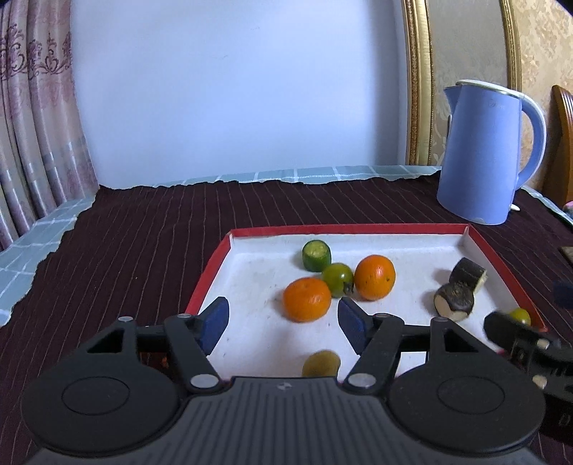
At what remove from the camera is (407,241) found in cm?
30.9

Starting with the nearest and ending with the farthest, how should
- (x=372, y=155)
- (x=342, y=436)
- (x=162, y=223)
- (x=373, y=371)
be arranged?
(x=342, y=436) < (x=373, y=371) < (x=162, y=223) < (x=372, y=155)

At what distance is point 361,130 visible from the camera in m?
0.768

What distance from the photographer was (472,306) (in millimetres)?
203

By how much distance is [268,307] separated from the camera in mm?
258

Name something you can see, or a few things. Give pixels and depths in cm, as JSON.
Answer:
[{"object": "blurred yellowish fruit", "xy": [321, 362], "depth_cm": 17.4}, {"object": "dark striped cloth", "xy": [143, 232], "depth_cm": 40.7}, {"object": "shallow red-rimmed tray", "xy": [207, 275], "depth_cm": 26.1}, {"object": "green tomato", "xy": [339, 279], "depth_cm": 24.7}]

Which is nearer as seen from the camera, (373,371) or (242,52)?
(373,371)

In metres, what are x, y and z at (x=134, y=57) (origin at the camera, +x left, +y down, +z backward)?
(0.535, -0.644, -0.683)

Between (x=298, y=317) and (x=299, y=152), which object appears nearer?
(x=298, y=317)

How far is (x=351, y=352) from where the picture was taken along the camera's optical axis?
0.675ft

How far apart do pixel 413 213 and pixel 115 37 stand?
44.07 inches

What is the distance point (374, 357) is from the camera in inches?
2.76

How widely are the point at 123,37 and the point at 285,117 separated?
2.322ft

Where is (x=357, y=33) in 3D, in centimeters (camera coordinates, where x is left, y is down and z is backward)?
(-21.7, -60.7, -60.1)

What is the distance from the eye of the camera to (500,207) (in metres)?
0.343

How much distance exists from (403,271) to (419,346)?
214 millimetres

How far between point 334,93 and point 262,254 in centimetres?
62.9

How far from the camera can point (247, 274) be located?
301 millimetres
